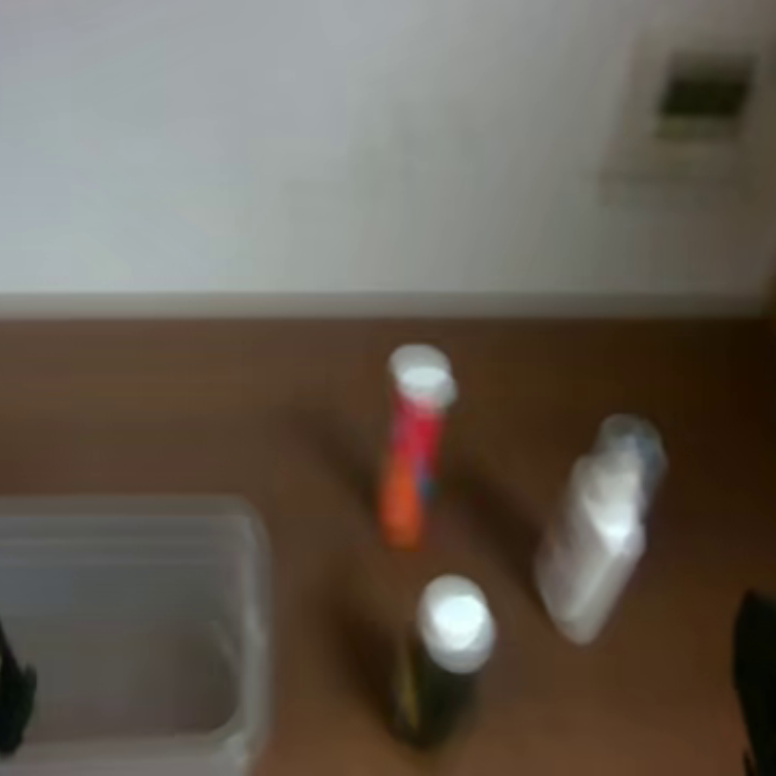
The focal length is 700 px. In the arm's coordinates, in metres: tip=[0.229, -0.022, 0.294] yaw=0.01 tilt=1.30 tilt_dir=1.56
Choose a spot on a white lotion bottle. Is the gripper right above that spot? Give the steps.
White lotion bottle: pixel (593, 548)
Where the gripper would land: below the image
Gap right in the image ≈ 0.157 m
Gap up in the image ≈ 0.193 m
Image right, in the arm's axes = (cos(yaw), sin(yaw)) = (cos(0.01), sin(0.01)) = (1.000, 0.010)
Image up, in the arm's axes = (-sin(yaw), cos(yaw)) = (-0.010, 1.000)
Move = gap right × image right + gap up × image up = 0.157 × (1.000, 0.010) + 0.193 × (-0.010, 1.000) = (0.155, 0.195) m
New position = tip + move = (0.229, -0.022) + (0.155, 0.195) = (0.384, 0.173) m
Distance to move = √(0.155² + 0.195²) = 0.249 m
Lined up (within 0.02 m)? 0.249 ≥ 0.02, so no
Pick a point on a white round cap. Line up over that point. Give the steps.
White round cap: pixel (455, 615)
Where the gripper would land: below the image
Gap right in the image ≈ 0.065 m
Gap up in the image ≈ 0.128 m
Image right, in the arm's axes = (cos(yaw), sin(yaw)) = (cos(0.01), sin(0.01)) = (1.000, 0.010)
Image up, in the arm's axes = (-sin(yaw), cos(yaw)) = (-0.010, 1.000)
Move = gap right × image right + gap up × image up = 0.065 × (1.000, 0.010) + 0.128 × (-0.010, 1.000) = (0.064, 0.129) m
New position = tip + move = (0.229, -0.022) + (0.064, 0.129) = (0.293, 0.107) m
Distance to move = √(0.064² + 0.129²) = 0.144 m
Lined up already (within 0.02 m)? 0.144 ≥ 0.02, so no
